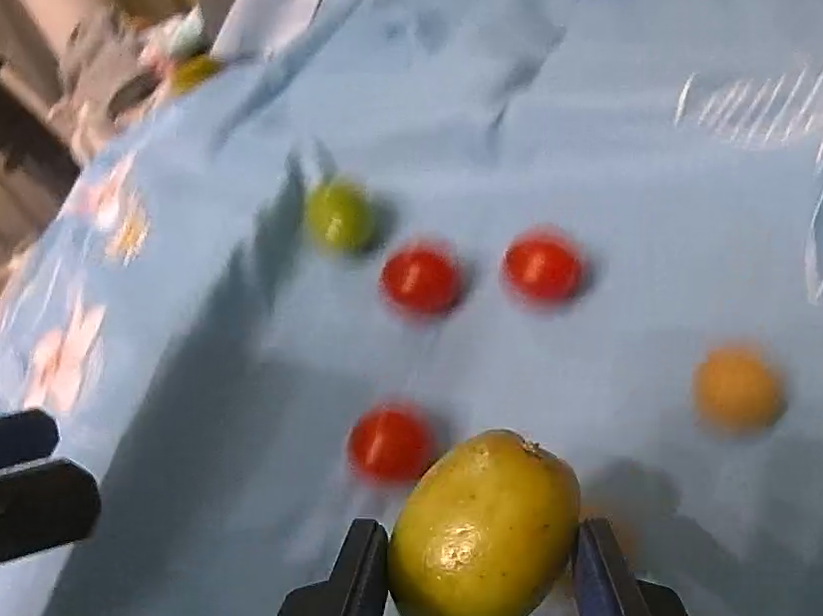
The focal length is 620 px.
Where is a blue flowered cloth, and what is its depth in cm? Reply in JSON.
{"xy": [775, 123], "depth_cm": 22.9}
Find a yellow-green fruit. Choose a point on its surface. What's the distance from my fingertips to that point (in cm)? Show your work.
Where the fingertips would meet: pixel (486, 545), depth ≈ 12.9 cm
Yellow-green fruit: pixel (482, 540), depth ≈ 10.5 cm
Forward = object depth - fingertip depth = 10.5 - 12.9 = -2.4 cm
Right of the fingertips ≈ -0.1 cm
Down from the fingertips ≈ -0.8 cm
Distance = √(forward² + right² + down²) = √((-2.4)² + (-0.1)² + (-0.8)²) = 2.5 cm
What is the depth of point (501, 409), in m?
0.208
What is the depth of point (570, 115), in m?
0.262
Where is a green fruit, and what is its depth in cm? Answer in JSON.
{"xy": [337, 216], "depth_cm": 27.0}
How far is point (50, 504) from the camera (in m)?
0.107
